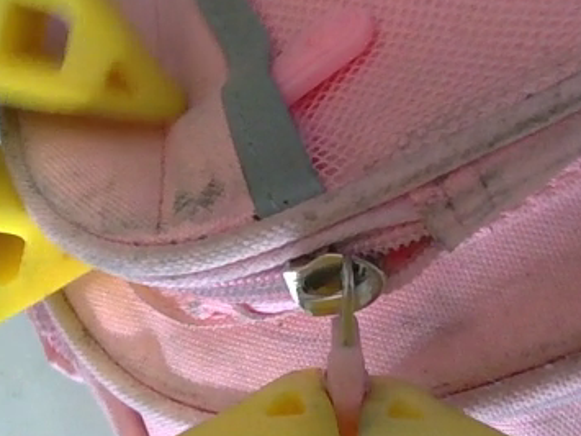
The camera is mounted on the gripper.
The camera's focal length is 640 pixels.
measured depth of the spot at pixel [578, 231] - 10 centimetres
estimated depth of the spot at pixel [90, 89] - 11 centimetres
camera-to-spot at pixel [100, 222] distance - 11 centimetres
